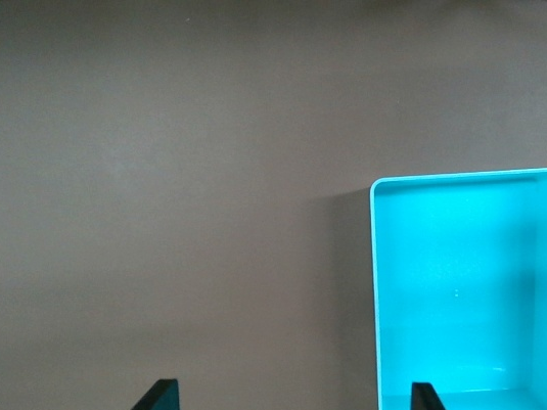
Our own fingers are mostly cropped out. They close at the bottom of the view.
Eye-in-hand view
Query: 200 mm forward along the gripper axis — would that still leave it short of the teal bin @ (482, 255)? (Y/N)
Result: Y
Query: In end-effector terms, how much left/right and up/down until the tool tip points at the teal bin @ (482, 255)?
Result: 225 mm to the right / 6 mm up
